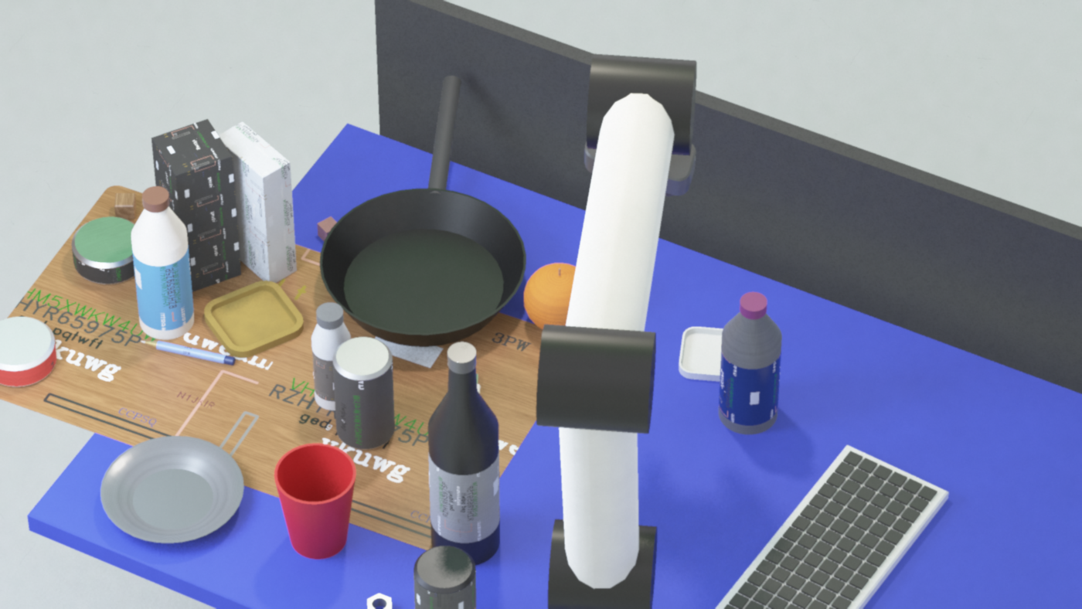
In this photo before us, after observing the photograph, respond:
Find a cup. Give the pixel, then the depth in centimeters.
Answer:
(316, 498), 460.8 centimeters

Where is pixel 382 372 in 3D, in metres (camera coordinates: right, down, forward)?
(-0.175, 0.075, 4.619)

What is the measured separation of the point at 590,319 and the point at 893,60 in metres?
2.384

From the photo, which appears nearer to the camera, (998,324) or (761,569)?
(761,569)

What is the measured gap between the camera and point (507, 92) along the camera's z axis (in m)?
5.041

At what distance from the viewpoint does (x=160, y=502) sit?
4.639m

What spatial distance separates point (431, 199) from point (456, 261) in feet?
0.277

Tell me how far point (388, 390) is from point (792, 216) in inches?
23.08

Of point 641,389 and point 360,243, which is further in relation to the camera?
point 360,243

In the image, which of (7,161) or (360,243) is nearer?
(360,243)

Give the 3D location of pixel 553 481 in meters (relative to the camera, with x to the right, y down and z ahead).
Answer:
(0.014, 0.198, 4.666)

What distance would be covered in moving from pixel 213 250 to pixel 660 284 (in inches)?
20.52

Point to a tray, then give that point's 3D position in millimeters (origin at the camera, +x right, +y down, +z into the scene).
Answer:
(253, 319), at (-332, 17, 4837)

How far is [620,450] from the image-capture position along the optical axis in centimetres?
405.9

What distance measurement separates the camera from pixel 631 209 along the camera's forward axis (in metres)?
4.138

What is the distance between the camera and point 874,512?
4612 mm

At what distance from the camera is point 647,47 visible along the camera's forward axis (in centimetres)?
633.0

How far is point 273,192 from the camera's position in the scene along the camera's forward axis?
4.780 m

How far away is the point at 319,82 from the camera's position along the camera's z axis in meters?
6.277
